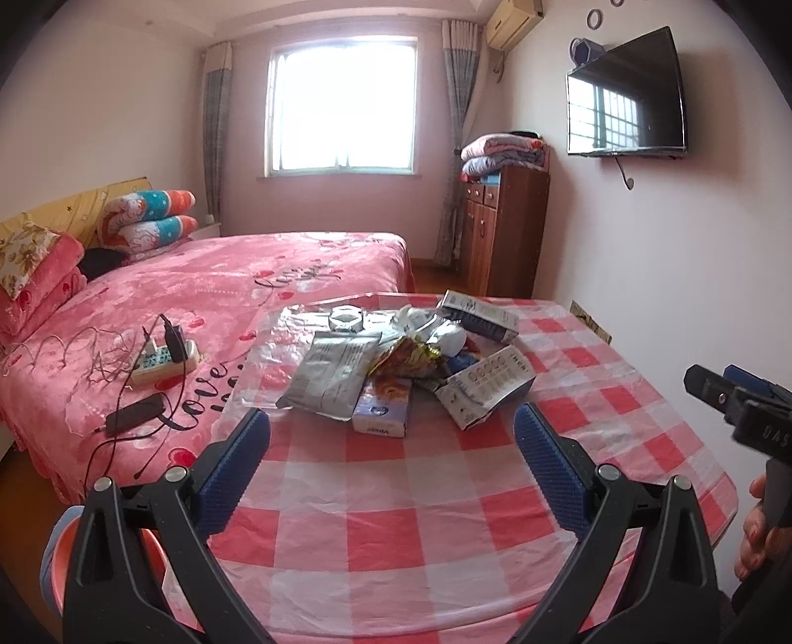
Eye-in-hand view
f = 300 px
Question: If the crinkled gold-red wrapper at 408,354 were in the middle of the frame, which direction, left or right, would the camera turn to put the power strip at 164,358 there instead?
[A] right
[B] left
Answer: B

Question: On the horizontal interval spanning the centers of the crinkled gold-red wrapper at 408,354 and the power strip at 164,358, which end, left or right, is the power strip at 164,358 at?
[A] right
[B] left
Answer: B

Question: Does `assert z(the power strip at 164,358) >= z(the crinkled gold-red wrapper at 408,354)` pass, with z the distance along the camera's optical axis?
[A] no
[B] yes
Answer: B

